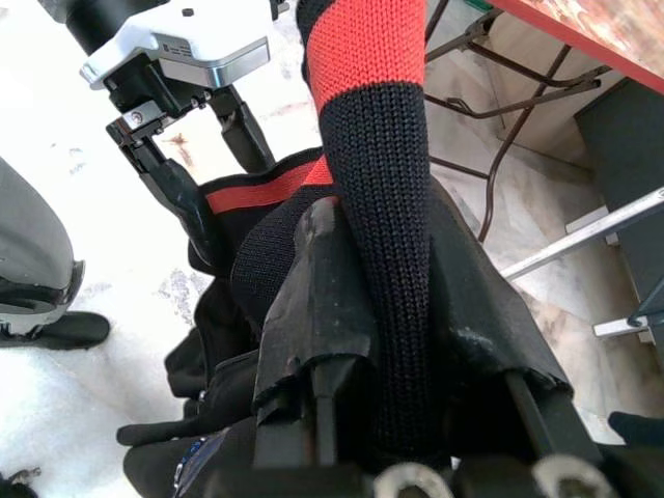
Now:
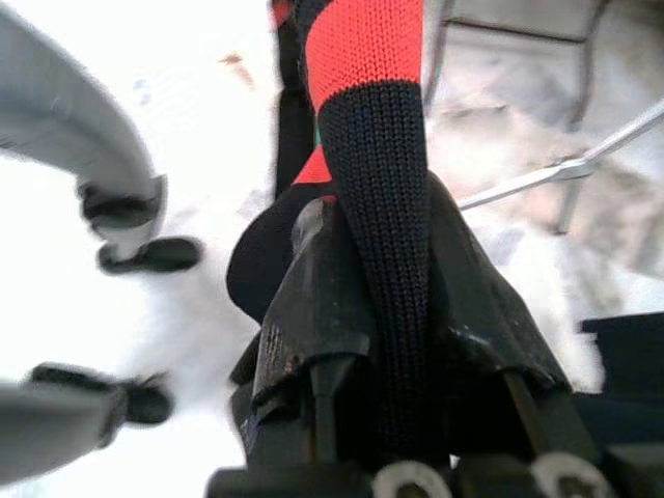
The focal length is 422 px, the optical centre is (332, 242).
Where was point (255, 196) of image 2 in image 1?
[176, 277]
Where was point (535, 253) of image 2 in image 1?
hidden
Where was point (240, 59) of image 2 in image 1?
[184, 142]
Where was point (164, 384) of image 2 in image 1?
[33, 481]
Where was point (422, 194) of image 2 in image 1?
on the gripper
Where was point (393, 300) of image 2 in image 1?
on the gripper
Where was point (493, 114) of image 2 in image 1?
hidden
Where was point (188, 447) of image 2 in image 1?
out of view
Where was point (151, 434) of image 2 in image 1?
out of view
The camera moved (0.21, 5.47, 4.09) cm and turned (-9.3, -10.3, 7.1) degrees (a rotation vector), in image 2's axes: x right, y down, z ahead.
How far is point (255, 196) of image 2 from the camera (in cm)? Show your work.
In image 1: (176, 277)
Lens distortion: small
Corrected for the turn = (176, 277) rotated by (9.3, 10.3, -7.1) degrees = (259, 222)
Shift in y = 222 − 196 = 26 px
Pixels from centre = 222 − 242 = -20 px
Depth = (focal length × move down − pixels from centre × move ahead) / shift = (422 × 5.47 − (-20) × 4.09) / 26 = (2308.34 − (-81.8)) / 26 = 2390.14 / 26 = 91.9 cm
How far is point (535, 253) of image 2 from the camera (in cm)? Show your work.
In image 1: hidden, so can't triangulate
Depth ≈ 102.8 cm
